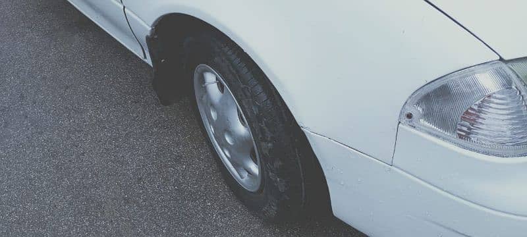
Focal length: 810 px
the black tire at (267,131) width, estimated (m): 0.2
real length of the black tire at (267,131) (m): 0.5
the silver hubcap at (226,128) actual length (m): 0.4
